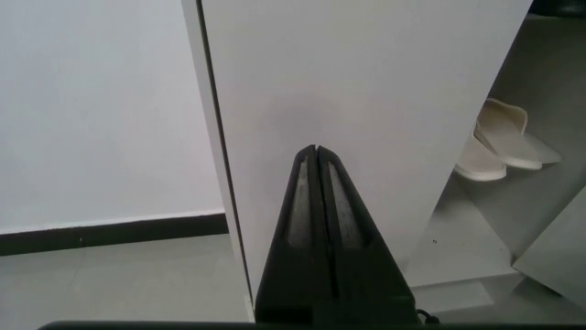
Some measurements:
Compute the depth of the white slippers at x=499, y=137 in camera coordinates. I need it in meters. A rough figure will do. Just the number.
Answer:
0.49
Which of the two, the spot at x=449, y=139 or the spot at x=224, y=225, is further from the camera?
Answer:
spot at x=224, y=225
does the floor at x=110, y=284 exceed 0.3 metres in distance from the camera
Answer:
yep
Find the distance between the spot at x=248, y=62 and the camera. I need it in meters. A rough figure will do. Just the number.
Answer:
0.23
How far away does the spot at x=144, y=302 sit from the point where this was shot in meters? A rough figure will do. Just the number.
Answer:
0.69
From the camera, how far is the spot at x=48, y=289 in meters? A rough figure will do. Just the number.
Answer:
0.71
